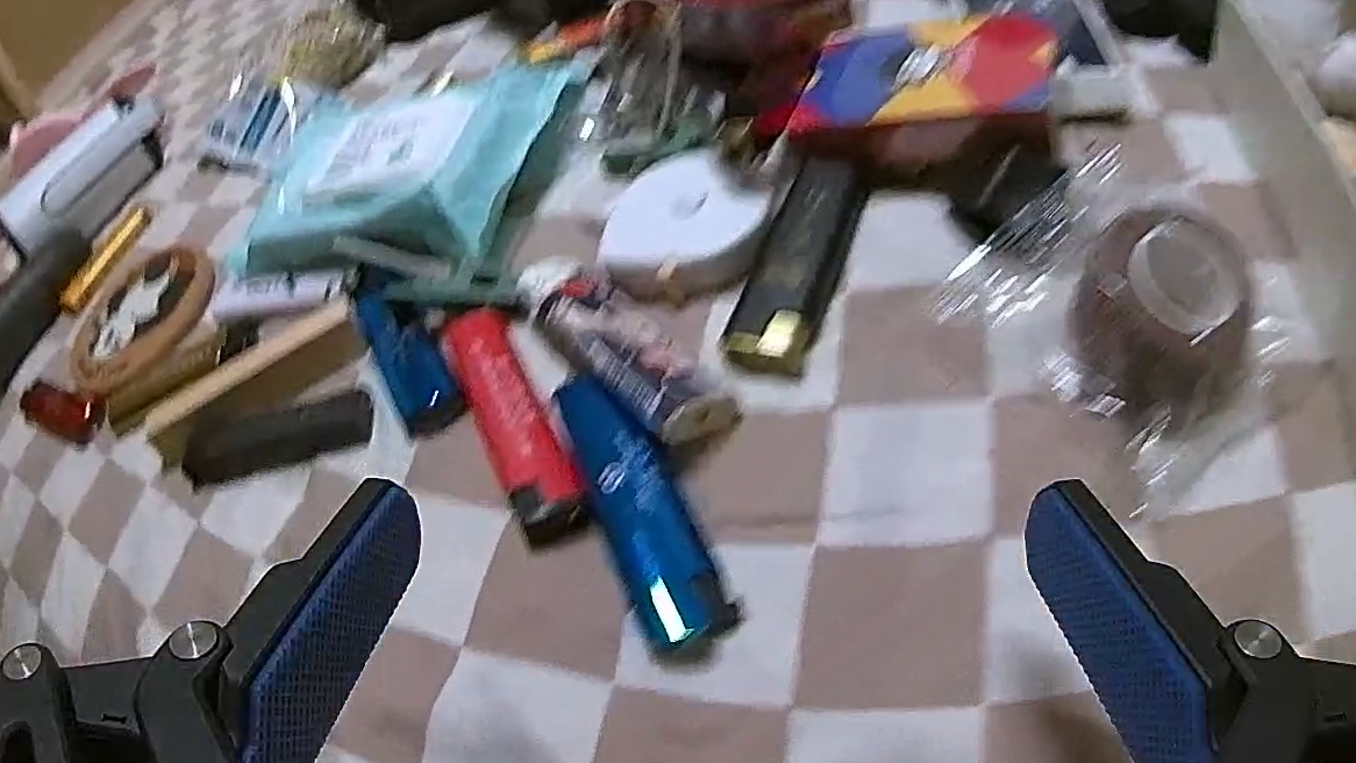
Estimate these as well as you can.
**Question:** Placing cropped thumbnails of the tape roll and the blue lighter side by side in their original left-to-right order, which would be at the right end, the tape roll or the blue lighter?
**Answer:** The tape roll.

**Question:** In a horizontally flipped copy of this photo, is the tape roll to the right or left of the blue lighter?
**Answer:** Left.

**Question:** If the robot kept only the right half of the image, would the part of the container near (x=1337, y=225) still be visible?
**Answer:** Yes.

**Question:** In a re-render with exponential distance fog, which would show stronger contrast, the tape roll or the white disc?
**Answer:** The tape roll.

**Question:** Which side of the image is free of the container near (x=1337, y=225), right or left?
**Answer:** Left.

